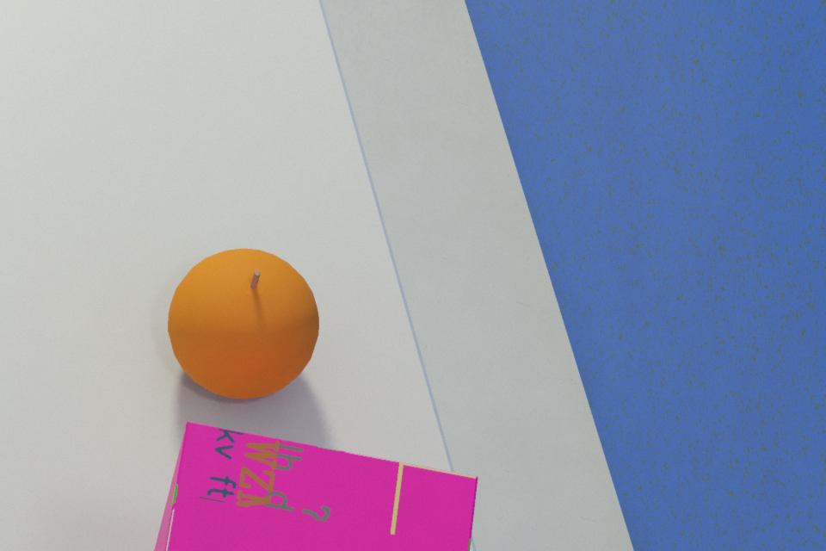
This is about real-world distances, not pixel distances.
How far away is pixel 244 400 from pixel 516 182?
86.6 centimetres

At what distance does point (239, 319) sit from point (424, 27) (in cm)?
96.6

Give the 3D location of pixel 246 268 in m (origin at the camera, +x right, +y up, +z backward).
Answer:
(-0.065, 0.003, -1.306)

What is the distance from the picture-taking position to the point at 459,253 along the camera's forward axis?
2146 mm

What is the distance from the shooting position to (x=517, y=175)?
7.180ft

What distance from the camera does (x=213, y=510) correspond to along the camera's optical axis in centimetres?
111.8

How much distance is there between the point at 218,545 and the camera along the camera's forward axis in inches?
43.76

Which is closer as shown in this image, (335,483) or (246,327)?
(335,483)

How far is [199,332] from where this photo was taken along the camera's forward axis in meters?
1.30

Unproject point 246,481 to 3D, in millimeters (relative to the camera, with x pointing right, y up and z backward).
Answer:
(-56, -69, -1126)

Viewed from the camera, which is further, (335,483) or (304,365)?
(304,365)

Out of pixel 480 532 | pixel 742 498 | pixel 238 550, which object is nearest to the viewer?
pixel 238 550

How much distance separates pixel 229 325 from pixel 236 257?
31 mm

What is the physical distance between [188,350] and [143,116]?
13.9 cm

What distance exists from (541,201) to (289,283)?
852 millimetres

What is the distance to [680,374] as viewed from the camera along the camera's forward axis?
194.2cm

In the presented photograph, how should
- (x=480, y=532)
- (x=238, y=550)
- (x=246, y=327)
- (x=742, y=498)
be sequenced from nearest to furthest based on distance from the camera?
(x=238, y=550)
(x=246, y=327)
(x=742, y=498)
(x=480, y=532)

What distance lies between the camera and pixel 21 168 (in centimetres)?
137.7

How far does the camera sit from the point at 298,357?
1308 millimetres

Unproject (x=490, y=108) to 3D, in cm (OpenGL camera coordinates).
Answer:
(5.2, 11.0, -221.4)

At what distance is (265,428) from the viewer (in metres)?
1.33

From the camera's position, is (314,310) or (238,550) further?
(314,310)
